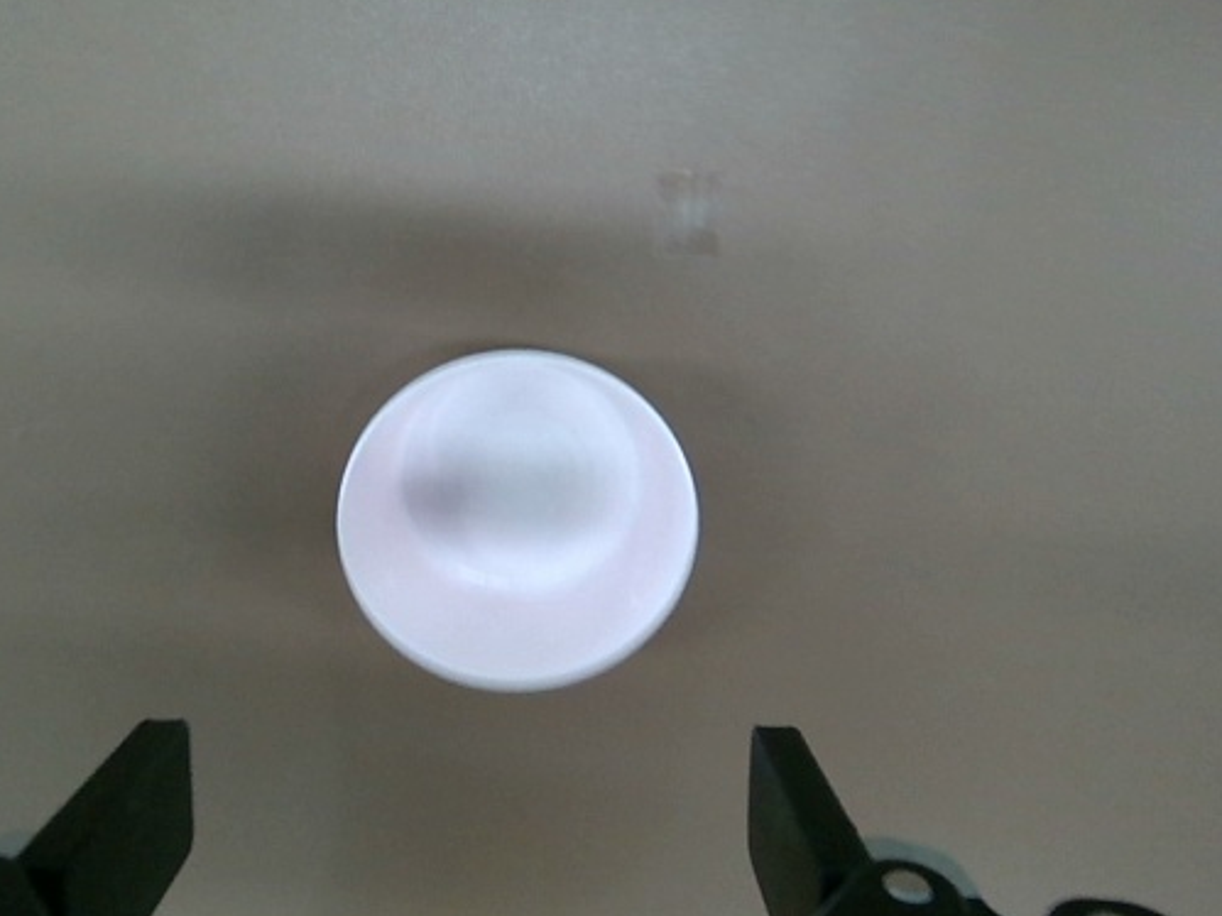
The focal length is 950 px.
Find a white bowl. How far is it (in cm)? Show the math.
Pixel: (517, 515)
Opposite edges: (517, 351), (517, 689)
Size in the image = 689 - 351 = 338 px
Physical size ≈ 12.5 cm
Distance = focal length × physical size / size in the image = 950 × 12.5 / 338 = 35.1 cm
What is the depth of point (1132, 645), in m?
0.389
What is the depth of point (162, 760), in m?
0.138
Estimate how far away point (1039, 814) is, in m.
0.409
